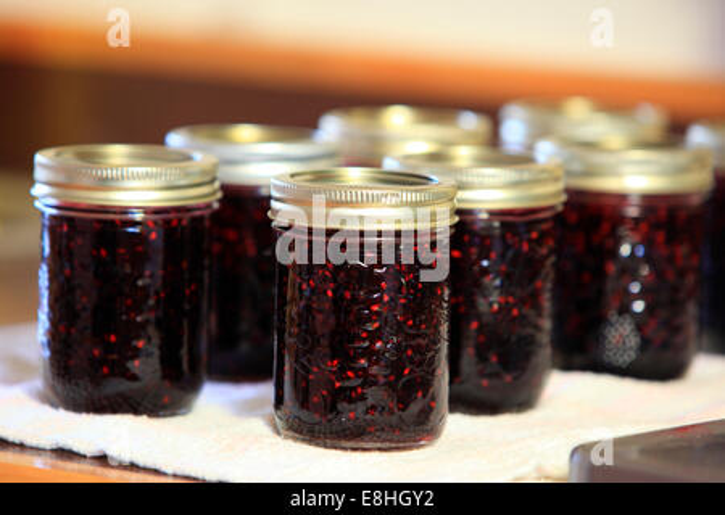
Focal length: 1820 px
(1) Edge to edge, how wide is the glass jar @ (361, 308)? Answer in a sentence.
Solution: The glass jar @ (361, 308) is approximately 6.5 cm in width.
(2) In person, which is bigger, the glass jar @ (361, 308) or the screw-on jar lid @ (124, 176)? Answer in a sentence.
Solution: Comparing the glass jar @ (361, 308) and the screw-on jar lid @ (124, 176), the one that measures more along its longest axis is the glass jar.
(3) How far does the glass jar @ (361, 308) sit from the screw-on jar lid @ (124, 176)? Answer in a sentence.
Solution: The distance separating the screw-on jar lid @ (124, 176) and the glass jar @ (361, 308) is roughly 11.1 cm.
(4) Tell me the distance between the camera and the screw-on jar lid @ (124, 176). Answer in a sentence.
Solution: The distance between the lens and the screw-on jar lid @ (124, 176) is 71.6 cm.
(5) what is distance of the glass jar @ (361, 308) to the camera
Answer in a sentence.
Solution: The estimated depth of the glass jar @ (361, 308) from the camera is 68.4 cm.
